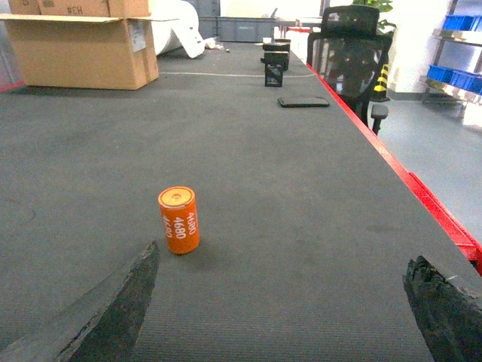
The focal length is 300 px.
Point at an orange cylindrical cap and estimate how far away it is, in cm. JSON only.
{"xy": [176, 200], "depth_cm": 37.5}
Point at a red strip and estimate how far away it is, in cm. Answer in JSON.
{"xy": [461, 237], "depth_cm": 45.1}
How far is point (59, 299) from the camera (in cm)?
34.4
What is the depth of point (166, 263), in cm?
39.1
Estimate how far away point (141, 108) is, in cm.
96.4
